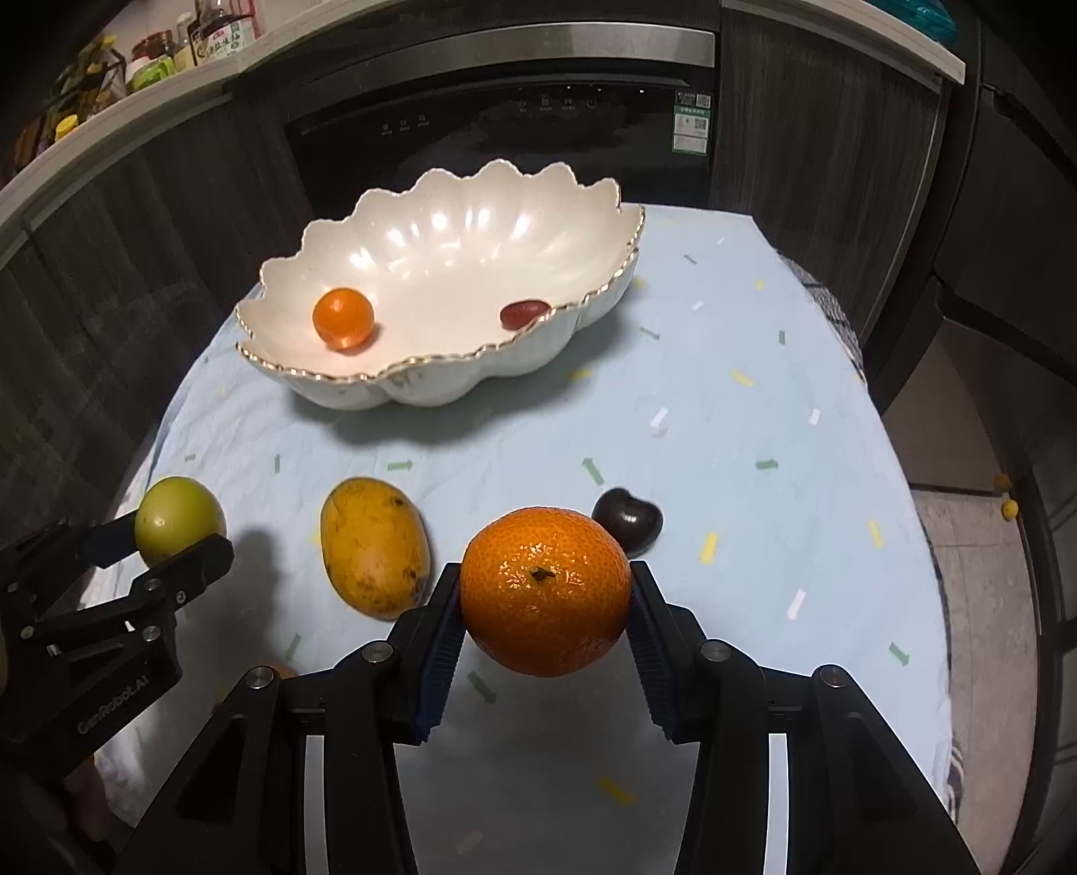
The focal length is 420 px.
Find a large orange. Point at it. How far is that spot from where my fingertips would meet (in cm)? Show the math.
Where the fingertips would meet: pixel (547, 577), depth ≈ 12.9 cm
Large orange: pixel (544, 578), depth ≈ 9.2 cm
Forward = object depth − fingertip depth = 9.2 − 12.9 = -3.7 cm
Right of the fingertips ≈ -0.1 cm
Down from the fingertips ≈ -1.0 cm
Straight-line distance = √(forward² + right² + down²) = √((-3.7)² + (-0.1)² + (-1.0)²) = 3.8 cm
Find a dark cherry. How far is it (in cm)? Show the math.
Pixel: (633, 521)
Edges: (606, 492), (653, 542)
Apparent size = √((653 − 606)² + (542 − 492)²) = 69 px
Real size ≈ 2.8 cm
Distance = focal length × real size ÷ apparent size = 420 × 2.8 ÷ 69 = 17.0 cm
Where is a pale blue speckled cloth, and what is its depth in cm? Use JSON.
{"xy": [719, 369], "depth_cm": 23.1}
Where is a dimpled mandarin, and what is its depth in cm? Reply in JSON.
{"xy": [342, 311], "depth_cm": 23.5}
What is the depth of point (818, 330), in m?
0.239
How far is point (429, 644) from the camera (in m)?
0.081
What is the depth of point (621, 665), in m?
0.149
